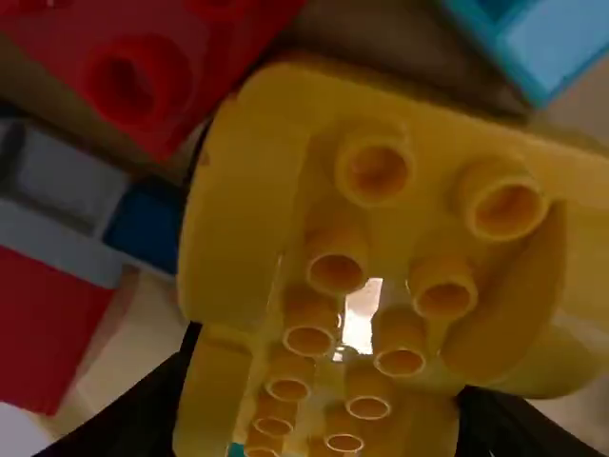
1. What is the distance between the surface at (206, 366) and the surface at (385, 53), measured point to point? No need to be exact.
6 centimetres.
2. Compute the depth of the surface at (111, 169) in camera coordinates. No need to be exact.
6 centimetres.
3. The surface at (573, 399) and the surface at (444, 74): distance? No need to be exact.
11 centimetres.
4. Depth estimate for the surface at (453, 84), please. No need to be exact.
6 centimetres.
5. Find the distance between the surface at (111, 169) and the surface at (159, 198). No need to be exact.
1 centimetre.
